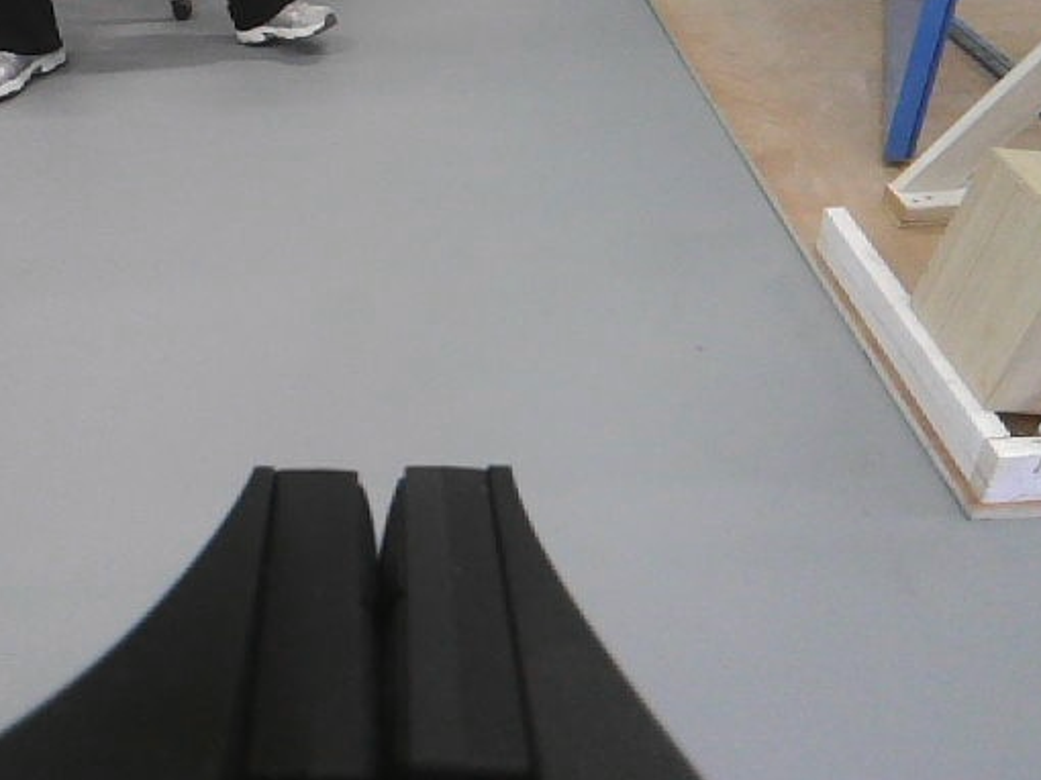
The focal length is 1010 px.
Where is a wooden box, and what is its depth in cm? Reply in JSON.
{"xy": [986, 299], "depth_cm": 122.3}
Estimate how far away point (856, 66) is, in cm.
217.8
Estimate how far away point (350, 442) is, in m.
1.367
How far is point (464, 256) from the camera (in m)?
1.702
